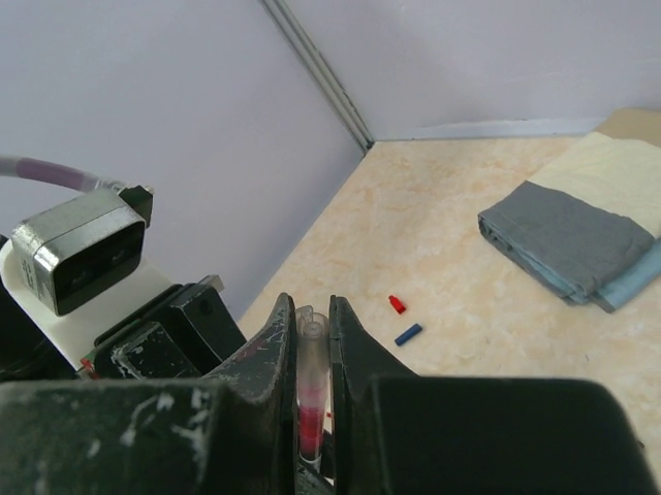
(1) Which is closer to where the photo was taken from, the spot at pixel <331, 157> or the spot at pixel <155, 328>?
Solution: the spot at pixel <155, 328>
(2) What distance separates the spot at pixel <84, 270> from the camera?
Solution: 6.2 inches
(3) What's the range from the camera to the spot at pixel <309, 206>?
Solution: 37.5 inches
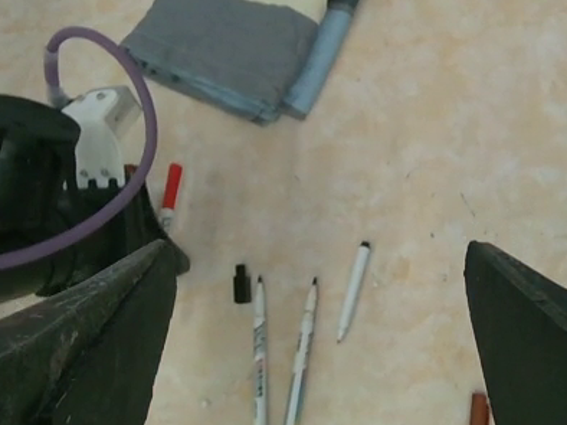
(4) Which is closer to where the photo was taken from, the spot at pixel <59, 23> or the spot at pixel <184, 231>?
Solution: the spot at pixel <184, 231>
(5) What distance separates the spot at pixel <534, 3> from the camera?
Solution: 19.3 inches
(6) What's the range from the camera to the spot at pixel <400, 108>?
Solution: 19.8 inches
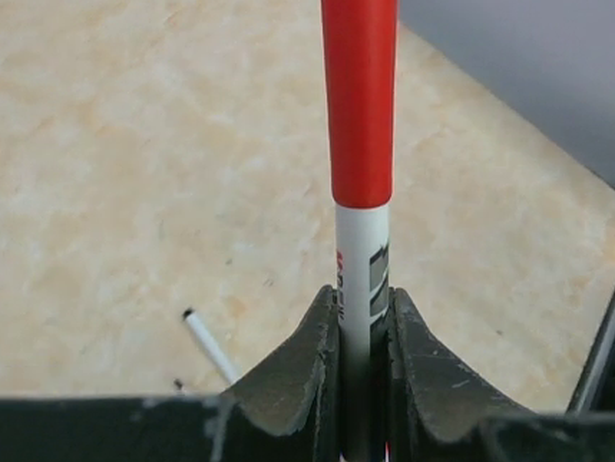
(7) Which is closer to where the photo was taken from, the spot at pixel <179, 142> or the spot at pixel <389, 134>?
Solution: the spot at pixel <389, 134>
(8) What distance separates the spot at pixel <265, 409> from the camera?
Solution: 2.9 inches
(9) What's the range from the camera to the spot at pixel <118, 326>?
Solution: 16.2 inches
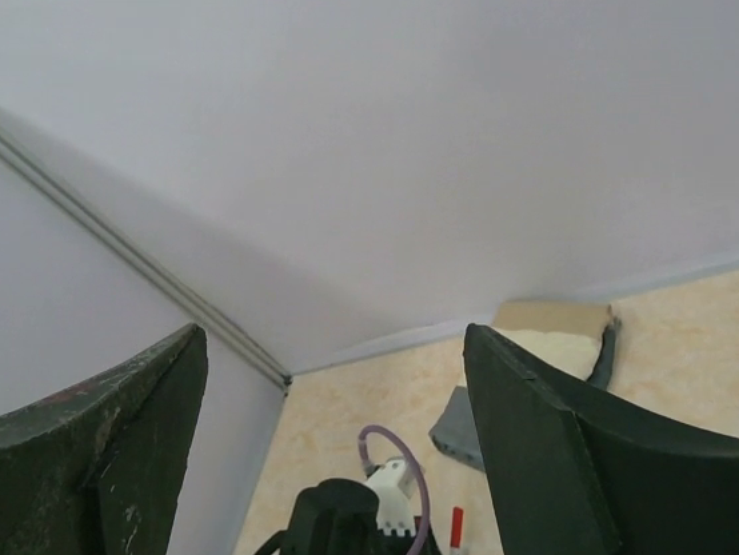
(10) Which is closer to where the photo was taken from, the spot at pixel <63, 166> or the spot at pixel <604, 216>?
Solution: the spot at pixel <604, 216>
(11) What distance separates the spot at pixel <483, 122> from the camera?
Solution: 26.0 inches
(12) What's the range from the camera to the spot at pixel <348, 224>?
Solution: 32.9 inches
